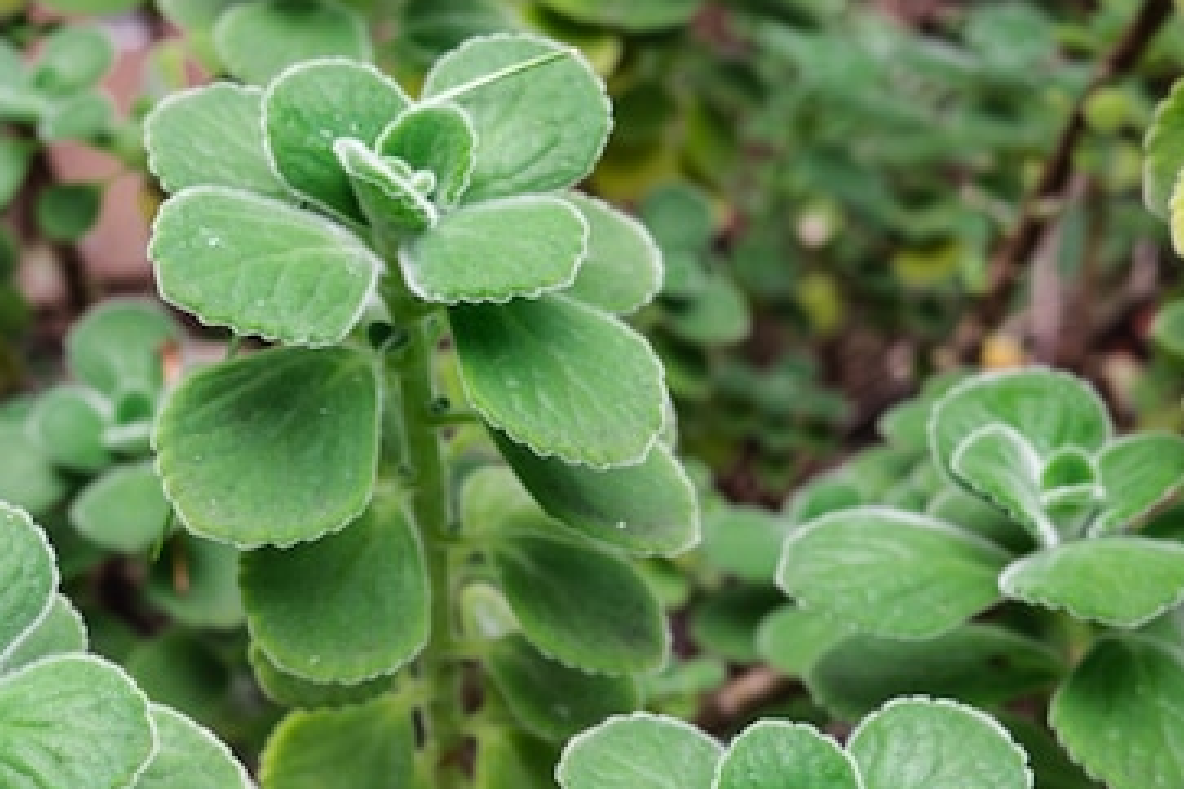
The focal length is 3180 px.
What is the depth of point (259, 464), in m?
0.568
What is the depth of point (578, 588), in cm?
62.3
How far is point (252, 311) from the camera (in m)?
0.543
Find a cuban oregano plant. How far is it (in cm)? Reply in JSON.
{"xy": [412, 445], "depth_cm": 61.4}
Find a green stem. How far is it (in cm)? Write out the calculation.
Position in the image: (428, 513)
Edge pixels: (406, 295), (448, 751)
Apparent size = sqrt((448 - 406)^2 + (751 - 295)^2) = 458 px
True size: about 8.9 cm
Depth = focal length * true size / apparent size = 3180 * 8.9 / 458 = 61.8 cm
